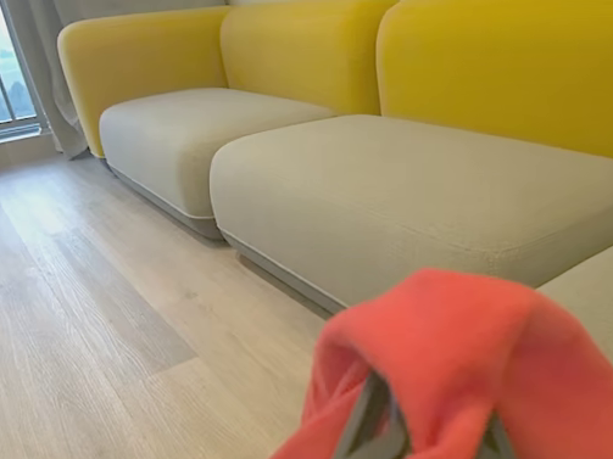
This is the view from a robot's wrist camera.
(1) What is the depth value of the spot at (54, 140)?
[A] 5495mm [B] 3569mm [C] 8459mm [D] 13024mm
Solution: [B]
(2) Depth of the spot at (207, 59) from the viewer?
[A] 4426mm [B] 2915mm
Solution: [B]
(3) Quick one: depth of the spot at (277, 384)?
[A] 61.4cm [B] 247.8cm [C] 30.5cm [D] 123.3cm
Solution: [D]
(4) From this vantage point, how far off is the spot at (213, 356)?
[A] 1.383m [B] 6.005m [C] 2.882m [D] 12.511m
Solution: [A]
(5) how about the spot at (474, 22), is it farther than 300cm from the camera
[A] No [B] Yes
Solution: [A]
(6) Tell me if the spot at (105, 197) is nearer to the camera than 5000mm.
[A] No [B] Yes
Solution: [B]
